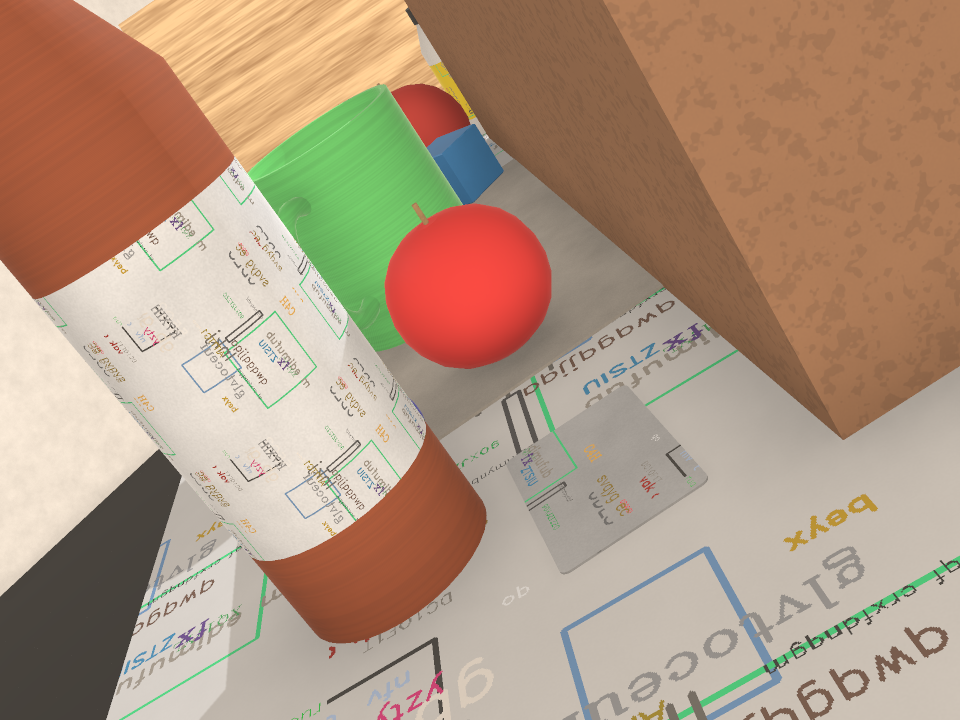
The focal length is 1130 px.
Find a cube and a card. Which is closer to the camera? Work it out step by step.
Cube: at (466, 162), depth ≈ 74.4 cm
Card: at (602, 477), depth ≈ 37.7 cm
Depths: 37.7 < 74.4
Closer: card
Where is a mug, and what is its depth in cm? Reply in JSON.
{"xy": [355, 199], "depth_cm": 56.1}
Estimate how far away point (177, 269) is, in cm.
32.5
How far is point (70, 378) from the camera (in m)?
3.622
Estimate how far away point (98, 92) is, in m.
0.312
